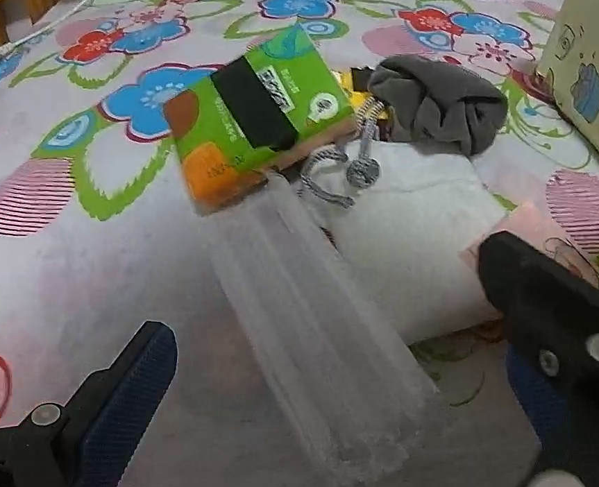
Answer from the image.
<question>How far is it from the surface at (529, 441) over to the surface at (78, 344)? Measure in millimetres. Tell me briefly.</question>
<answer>A string stretched from the surface at (529, 441) to the surface at (78, 344) would measure 162 mm.</answer>
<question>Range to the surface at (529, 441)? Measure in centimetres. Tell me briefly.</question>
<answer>Looking through the camera, the surface at (529, 441) is about 11.3 cm away.</answer>
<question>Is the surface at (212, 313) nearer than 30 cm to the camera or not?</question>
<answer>yes</answer>
